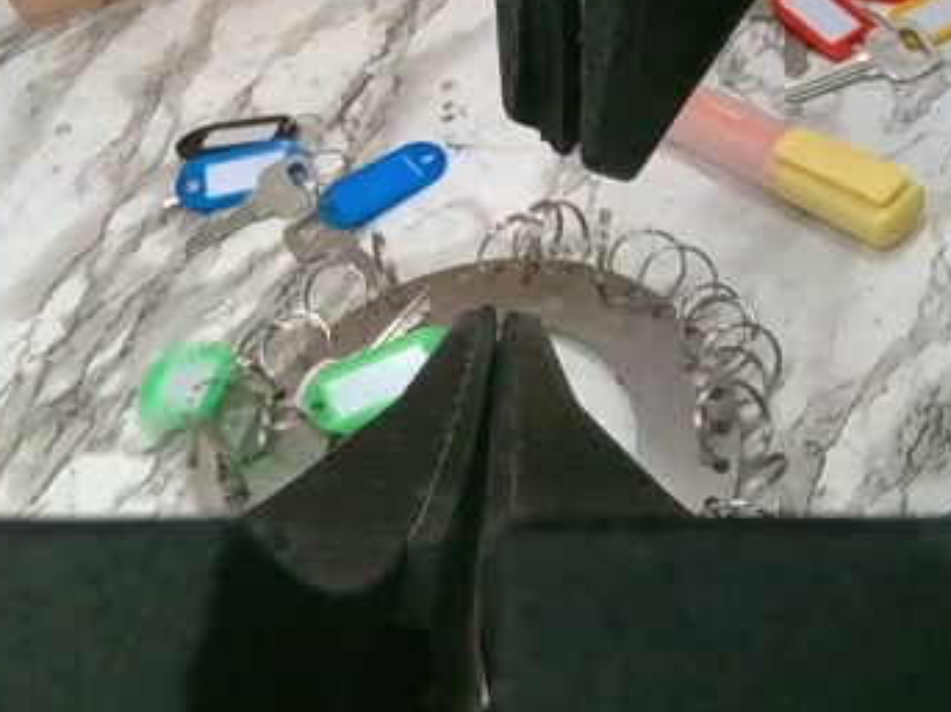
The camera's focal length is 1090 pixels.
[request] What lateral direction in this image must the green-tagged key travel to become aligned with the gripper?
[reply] right
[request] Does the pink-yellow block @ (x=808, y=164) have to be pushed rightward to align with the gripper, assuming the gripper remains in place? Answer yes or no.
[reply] No.
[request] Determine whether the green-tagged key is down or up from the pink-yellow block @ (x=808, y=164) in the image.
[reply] down
